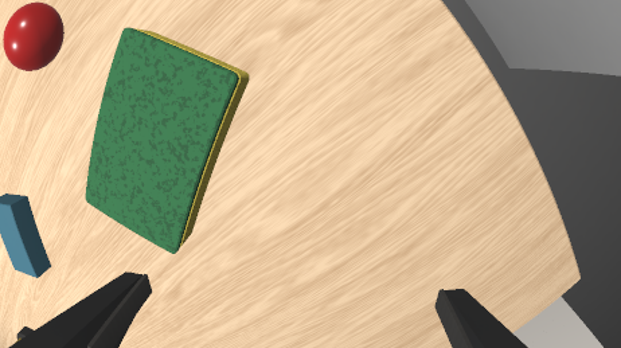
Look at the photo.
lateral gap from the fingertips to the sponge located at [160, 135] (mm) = 73 to the left
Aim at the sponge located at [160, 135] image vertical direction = up
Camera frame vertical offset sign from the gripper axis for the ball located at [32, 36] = up
